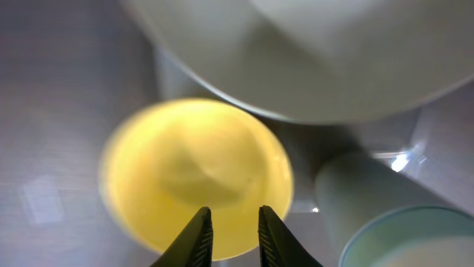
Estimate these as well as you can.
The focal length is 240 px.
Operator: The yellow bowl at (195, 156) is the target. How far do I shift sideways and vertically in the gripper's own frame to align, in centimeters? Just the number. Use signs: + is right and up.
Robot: [-3.3, -2.8]
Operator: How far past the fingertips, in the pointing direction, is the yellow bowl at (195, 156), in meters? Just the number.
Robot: 0.094
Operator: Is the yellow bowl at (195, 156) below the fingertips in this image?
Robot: no
